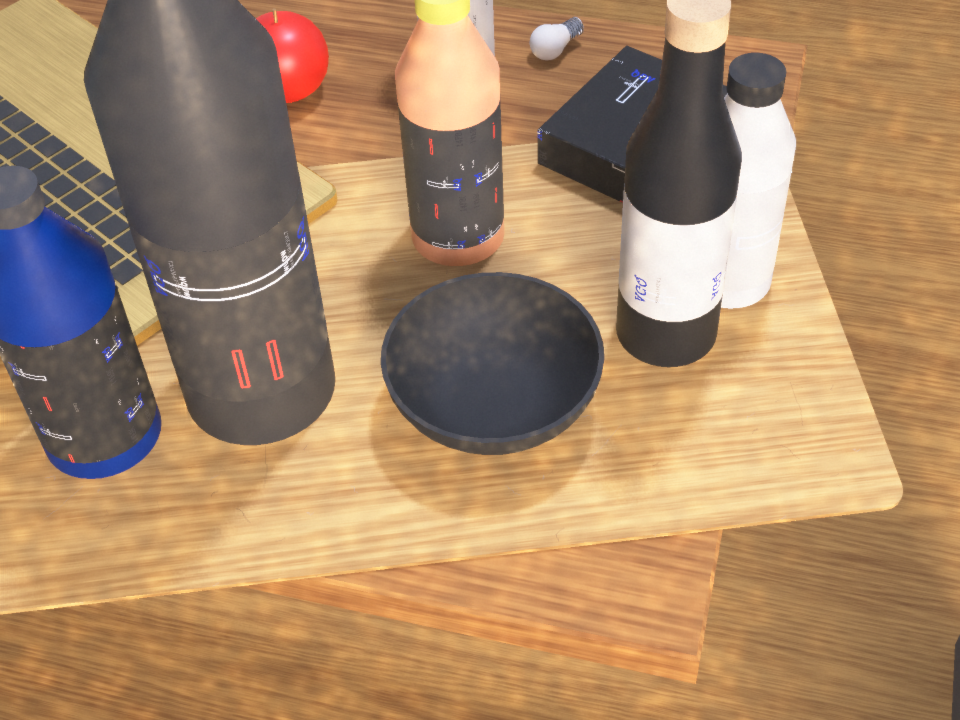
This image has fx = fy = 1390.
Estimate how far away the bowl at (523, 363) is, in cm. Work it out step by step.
Actual span ≈ 12.2 cm
Opposite edges: (381, 363), (603, 363)
Span in pixels = 603 - 381 = 222 px
Distance from the camera = focal length * actual span / span in pixels = 1390 * 12.2 / 222 = 76.4 cm
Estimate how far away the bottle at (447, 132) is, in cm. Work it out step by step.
Actual span ≈ 5.7 cm
Opposite edges: (401, 134), (500, 130)
Span in pixels = sqrt((500 - 401)^2 + (134 - 130)^2) = 99 px
Distance from the camera = focal length * actual span / span in pixels = 1390 * 5.7 / 99 = 80.0 cm
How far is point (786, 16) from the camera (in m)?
2.32
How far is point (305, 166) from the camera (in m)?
0.92
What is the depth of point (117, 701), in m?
1.56
